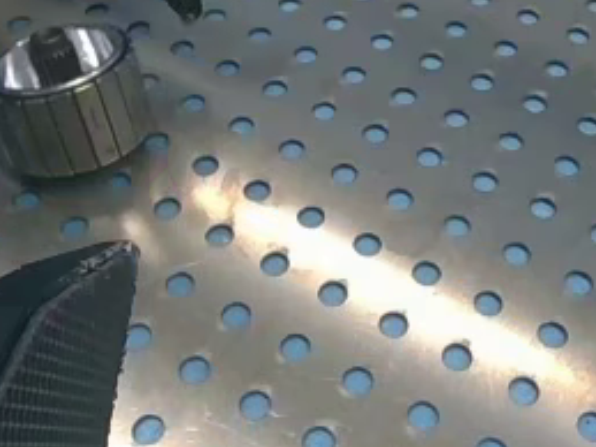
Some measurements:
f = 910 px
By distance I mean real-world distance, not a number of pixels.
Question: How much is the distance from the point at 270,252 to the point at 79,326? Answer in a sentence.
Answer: As the crow flies, the point at 270,252 to the point at 79,326 is 0.137m.

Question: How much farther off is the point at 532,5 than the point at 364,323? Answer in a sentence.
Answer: Compared with the point at 364,323, the point at 532,5 is farther from the lens by 0.060m.

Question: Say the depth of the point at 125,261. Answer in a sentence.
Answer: Measured from the camera, the point at 125,261 is 0.101m away.

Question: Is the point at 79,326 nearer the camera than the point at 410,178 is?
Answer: yes

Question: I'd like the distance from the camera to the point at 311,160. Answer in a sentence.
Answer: The depth at the point at 311,160 is 0.239m.

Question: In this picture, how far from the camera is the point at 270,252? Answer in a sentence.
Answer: Measured from the camera, the point at 270,252 is 0.222m away.

